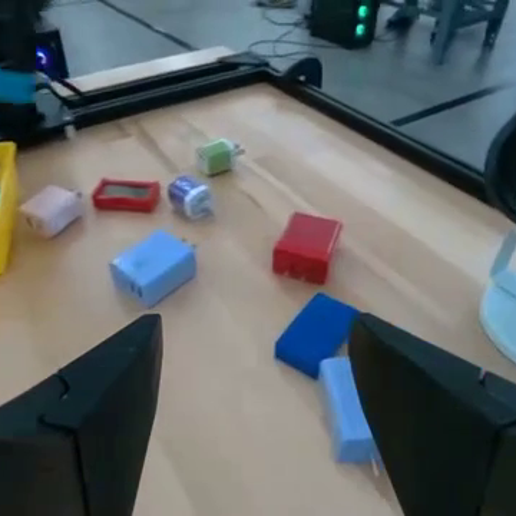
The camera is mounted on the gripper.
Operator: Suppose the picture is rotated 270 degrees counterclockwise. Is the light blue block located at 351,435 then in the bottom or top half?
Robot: bottom
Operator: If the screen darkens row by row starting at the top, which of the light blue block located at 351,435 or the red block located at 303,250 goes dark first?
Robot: the red block
